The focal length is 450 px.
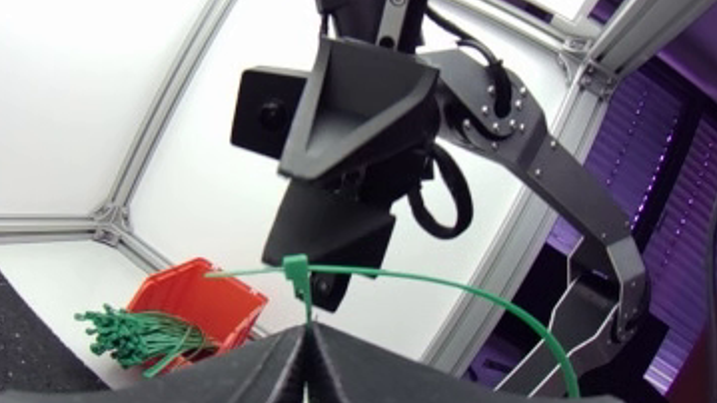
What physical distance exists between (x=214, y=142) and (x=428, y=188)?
0.43m

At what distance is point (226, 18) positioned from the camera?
0.87m

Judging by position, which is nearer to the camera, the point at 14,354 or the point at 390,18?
the point at 390,18

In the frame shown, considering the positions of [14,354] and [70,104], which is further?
[70,104]

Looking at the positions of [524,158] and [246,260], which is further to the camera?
[246,260]

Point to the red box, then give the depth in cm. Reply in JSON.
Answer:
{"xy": [202, 298], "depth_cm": 71.6}

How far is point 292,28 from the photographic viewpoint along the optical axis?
845 millimetres

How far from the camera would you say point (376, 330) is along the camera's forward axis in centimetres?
80.2

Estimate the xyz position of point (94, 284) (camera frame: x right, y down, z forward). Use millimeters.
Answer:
(-450, 143, 675)

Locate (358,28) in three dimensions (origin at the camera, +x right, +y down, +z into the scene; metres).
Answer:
(0.002, -0.109, 0.271)

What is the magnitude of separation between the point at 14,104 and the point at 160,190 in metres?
0.38

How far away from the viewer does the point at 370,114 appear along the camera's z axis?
174 mm

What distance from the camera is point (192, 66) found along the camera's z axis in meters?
0.87

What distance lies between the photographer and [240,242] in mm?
852

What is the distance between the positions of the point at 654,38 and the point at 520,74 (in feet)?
0.95

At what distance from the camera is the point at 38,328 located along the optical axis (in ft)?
1.51

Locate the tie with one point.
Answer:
(526, 320)

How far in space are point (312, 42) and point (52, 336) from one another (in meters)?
0.68

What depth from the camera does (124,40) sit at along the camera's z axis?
70.6 cm
